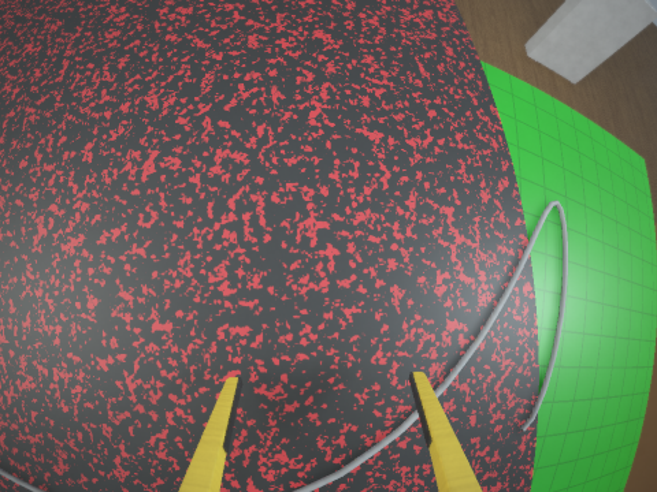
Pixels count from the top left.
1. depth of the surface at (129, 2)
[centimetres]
15.6 centimetres
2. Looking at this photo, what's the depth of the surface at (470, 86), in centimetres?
18.4 centimetres
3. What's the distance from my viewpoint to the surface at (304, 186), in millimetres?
152 millimetres
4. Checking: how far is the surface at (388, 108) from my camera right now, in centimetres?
16.8 centimetres
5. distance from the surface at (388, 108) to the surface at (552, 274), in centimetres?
13.3 centimetres
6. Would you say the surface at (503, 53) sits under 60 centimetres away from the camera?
no
